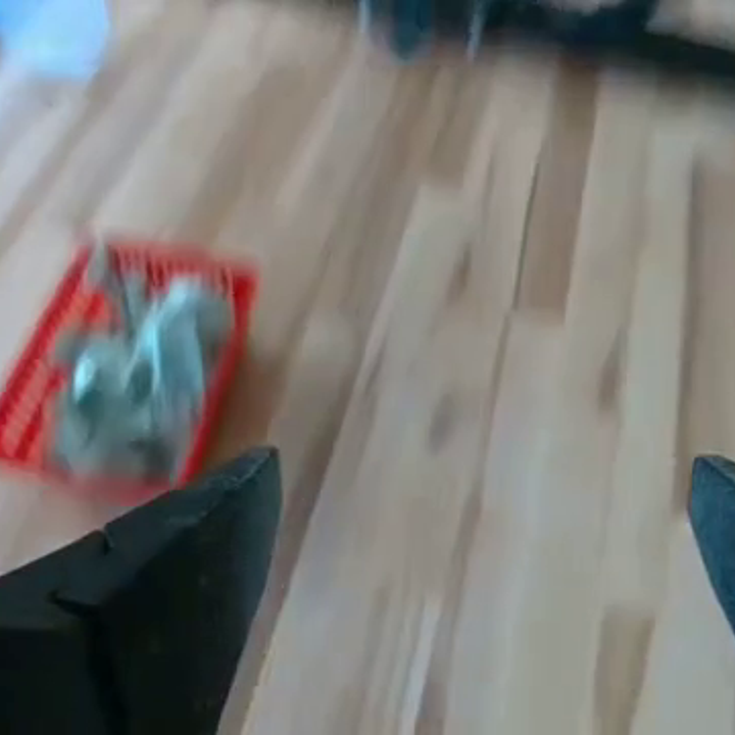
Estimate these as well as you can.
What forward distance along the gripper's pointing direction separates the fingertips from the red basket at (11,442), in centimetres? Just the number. 22.6
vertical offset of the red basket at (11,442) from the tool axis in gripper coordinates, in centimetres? down by 10.2
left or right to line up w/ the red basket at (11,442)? left
